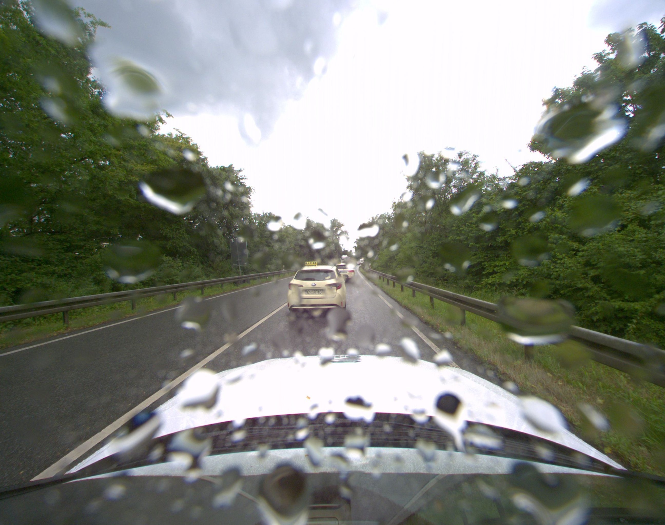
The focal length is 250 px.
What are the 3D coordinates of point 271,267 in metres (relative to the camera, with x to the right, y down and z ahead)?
(-7.94, 0.79, 29.92)

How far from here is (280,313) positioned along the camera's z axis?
7.24 meters

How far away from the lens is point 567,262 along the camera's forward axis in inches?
219

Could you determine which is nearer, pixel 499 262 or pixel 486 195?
pixel 499 262

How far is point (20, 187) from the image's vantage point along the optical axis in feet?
25.6

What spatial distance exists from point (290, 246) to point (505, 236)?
36.8 m

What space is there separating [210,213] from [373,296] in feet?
44.0

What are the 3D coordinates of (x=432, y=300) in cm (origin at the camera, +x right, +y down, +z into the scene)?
(293, 118, 761)

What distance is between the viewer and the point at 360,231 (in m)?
56.4

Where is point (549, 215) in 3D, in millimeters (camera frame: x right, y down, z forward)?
(6195, -1310, 7259)

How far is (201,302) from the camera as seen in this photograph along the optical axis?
33.1 ft

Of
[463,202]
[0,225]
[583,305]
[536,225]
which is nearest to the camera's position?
[583,305]

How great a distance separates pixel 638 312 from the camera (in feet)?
15.8

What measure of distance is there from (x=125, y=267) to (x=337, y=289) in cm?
1003

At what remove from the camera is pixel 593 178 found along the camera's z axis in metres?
7.73

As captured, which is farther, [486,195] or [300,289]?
[486,195]

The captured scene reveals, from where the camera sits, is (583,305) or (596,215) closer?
(583,305)

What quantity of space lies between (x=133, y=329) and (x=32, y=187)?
6.59 metres

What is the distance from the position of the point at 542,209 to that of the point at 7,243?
1821 cm

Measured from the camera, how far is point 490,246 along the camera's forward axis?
11513mm

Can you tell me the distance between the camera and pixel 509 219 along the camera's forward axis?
377 inches

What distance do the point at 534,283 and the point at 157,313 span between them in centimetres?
1136

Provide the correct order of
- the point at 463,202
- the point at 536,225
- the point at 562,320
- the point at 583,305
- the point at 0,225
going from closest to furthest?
1. the point at 583,305
2. the point at 562,320
3. the point at 536,225
4. the point at 0,225
5. the point at 463,202
